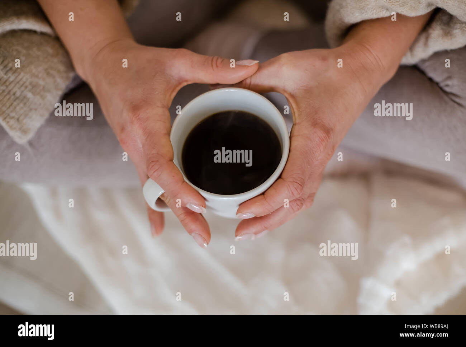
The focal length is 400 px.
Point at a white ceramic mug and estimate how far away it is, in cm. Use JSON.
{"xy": [204, 111], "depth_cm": 29.4}
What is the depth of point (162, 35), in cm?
42.9
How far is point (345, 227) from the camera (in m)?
0.415
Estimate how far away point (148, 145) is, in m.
0.291
